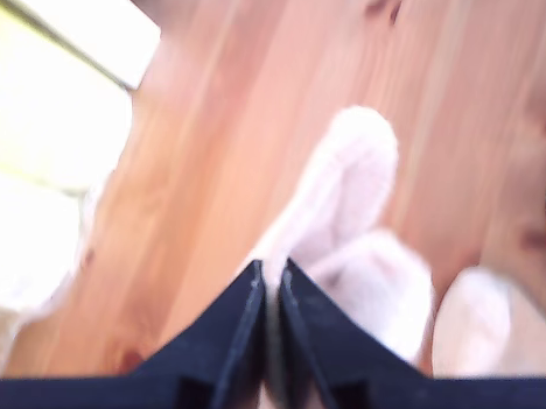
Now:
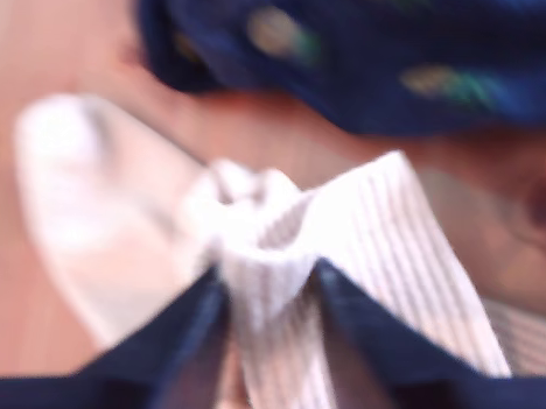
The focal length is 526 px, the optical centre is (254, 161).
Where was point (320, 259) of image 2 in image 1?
moved
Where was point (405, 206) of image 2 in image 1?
out of view
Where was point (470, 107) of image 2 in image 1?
out of view
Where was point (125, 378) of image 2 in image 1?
on the gripper
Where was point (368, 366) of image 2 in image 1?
on the gripper
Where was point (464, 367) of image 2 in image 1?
on the gripper
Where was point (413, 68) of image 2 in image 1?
out of view
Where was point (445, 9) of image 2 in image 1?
out of view
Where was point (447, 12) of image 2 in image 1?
out of view
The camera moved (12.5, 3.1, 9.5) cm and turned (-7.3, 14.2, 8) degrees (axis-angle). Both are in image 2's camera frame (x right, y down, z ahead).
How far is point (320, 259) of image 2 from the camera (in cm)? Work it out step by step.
In image 1: it moved, so can't triangulate
Estimated depth ≈ 12.8 cm
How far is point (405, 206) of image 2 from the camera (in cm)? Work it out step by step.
In image 1: out of view, so can't triangulate
Estimated depth ≈ 14.3 cm
